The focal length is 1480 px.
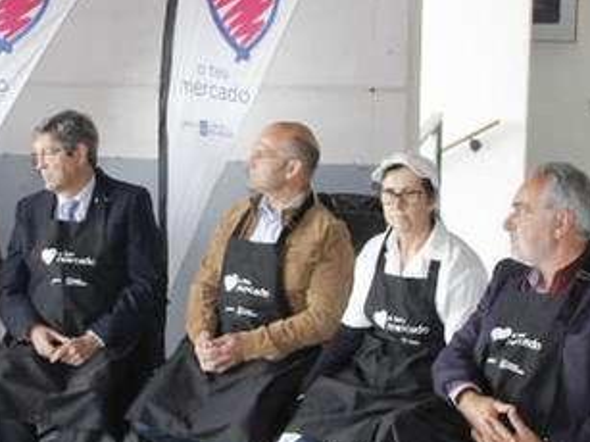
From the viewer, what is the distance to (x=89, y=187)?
4469 mm

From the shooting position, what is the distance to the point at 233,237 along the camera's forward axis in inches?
170

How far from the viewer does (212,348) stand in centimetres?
409

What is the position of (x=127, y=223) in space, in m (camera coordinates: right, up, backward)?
(-0.50, -0.01, -4.44)

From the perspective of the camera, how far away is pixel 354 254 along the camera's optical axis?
14.4 ft

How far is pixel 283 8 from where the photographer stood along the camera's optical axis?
199 inches

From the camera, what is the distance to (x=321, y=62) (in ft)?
16.8

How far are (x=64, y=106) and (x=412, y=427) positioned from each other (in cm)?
257

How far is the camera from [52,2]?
5254 mm

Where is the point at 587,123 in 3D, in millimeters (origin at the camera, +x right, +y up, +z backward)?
(1900, 630, -9951)

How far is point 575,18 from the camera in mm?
9773

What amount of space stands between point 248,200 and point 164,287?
40cm

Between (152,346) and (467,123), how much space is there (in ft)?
9.78

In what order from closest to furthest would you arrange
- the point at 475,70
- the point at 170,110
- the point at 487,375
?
the point at 487,375 → the point at 170,110 → the point at 475,70

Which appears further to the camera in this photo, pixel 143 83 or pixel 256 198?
pixel 143 83

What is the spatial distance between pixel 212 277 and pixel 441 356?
0.97 meters

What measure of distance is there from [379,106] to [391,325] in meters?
1.37

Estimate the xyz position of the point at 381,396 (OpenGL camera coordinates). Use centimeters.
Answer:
(22, -45, -377)

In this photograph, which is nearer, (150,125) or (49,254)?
(49,254)

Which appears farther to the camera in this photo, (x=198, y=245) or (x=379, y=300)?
(x=198, y=245)

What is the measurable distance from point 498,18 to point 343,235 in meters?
2.93

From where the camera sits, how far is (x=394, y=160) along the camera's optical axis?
152 inches

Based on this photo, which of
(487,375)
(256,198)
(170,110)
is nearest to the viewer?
(487,375)
